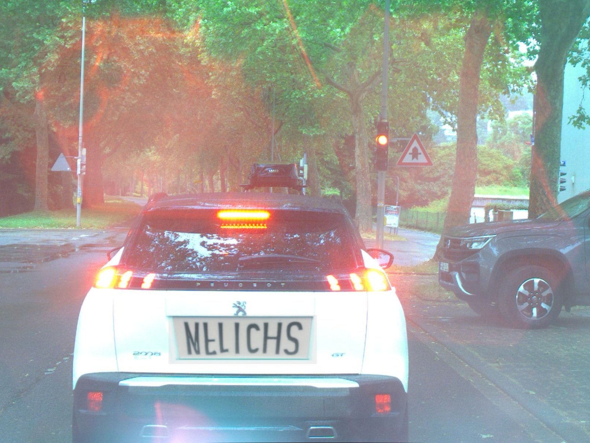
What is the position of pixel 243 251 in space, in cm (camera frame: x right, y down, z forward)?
(-25, 15, 619)

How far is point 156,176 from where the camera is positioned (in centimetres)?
633

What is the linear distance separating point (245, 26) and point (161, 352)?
136 feet

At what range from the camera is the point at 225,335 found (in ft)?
20.4

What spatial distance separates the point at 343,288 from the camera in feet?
20.5

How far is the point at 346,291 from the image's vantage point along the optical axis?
623 centimetres

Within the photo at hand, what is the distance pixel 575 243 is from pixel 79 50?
49.4m

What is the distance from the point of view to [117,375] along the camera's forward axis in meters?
6.24

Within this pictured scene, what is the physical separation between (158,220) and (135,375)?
772 millimetres

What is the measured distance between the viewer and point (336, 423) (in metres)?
6.15

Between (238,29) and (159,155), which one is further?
(238,29)

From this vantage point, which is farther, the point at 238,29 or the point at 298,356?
the point at 238,29

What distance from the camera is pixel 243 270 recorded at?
6.18 m

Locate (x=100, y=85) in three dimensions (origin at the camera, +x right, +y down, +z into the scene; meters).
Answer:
(-8.61, -5.98, 56.04)

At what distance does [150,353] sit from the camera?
618 cm

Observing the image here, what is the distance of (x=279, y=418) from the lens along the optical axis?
612 cm

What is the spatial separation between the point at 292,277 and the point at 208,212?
1.70ft

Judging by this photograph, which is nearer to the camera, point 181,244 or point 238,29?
point 181,244

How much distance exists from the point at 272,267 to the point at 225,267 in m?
0.23

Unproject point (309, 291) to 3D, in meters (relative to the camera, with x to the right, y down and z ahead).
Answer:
(0.07, 0.34, 6.21)

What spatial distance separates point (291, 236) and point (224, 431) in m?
0.99
